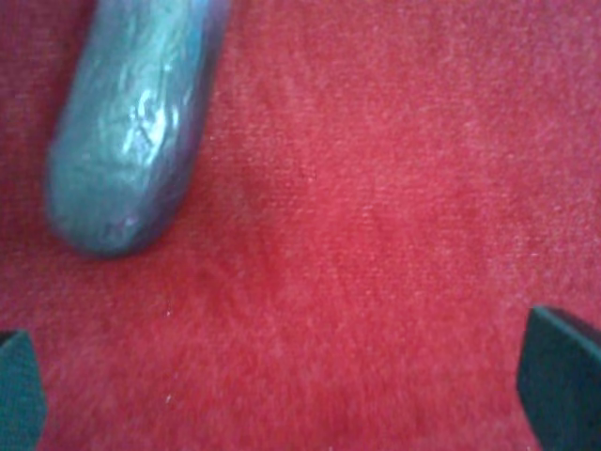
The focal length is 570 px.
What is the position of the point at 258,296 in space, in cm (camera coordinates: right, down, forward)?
(-1.8, 2.3, 22.1)

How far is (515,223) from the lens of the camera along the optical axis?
0.726 feet

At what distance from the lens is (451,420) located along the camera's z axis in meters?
0.23

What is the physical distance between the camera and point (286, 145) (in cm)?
21.2

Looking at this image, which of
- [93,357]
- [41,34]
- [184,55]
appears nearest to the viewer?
[184,55]

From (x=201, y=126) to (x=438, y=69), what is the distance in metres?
0.09

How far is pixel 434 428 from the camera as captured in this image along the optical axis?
235 mm

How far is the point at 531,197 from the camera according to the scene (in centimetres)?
22.0

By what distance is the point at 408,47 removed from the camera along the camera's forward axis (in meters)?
0.21

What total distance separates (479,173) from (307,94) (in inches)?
2.78

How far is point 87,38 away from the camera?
17.3 centimetres

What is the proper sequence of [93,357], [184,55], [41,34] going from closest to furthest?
[184,55], [41,34], [93,357]

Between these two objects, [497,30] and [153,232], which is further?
[497,30]

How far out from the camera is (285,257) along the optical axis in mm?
219

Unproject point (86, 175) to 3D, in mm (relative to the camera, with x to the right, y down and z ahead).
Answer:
(-65, -18, 172)

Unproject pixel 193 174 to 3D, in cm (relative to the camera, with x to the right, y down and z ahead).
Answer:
(-4.1, -2.3, 21.2)

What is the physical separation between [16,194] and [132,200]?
0.206 feet

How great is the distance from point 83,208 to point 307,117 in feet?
0.28

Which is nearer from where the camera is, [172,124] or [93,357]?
[172,124]

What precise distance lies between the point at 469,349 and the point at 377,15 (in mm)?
131

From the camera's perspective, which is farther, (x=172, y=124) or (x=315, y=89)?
(x=315, y=89)

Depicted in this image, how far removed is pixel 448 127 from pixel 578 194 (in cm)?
5.7

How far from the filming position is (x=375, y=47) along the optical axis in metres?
0.21
